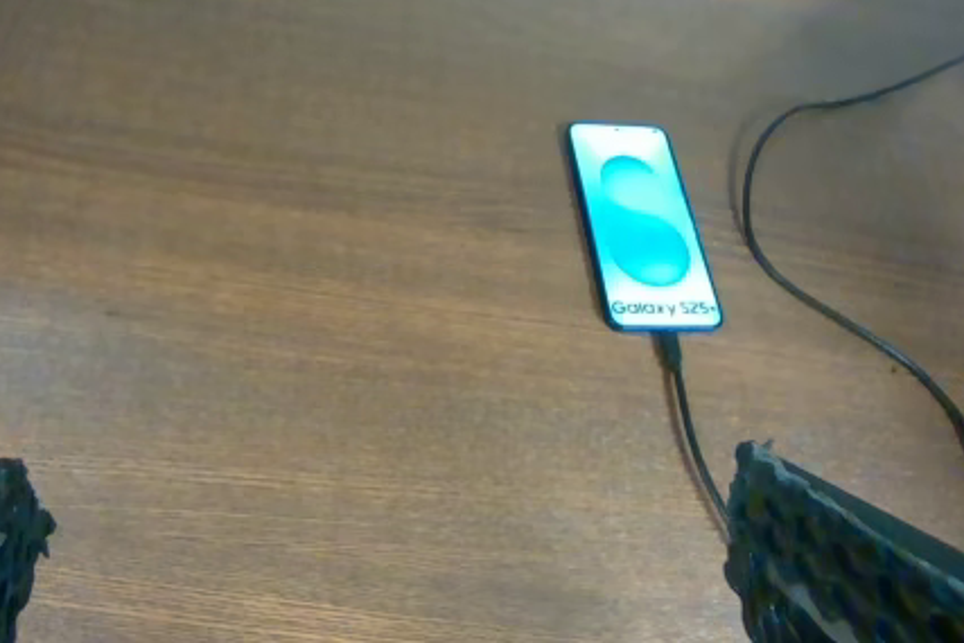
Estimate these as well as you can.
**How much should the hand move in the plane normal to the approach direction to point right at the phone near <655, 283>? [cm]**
right by 16.6 centimetres and down by 15.5 centimetres

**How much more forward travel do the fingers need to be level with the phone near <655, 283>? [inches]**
13.0 inches

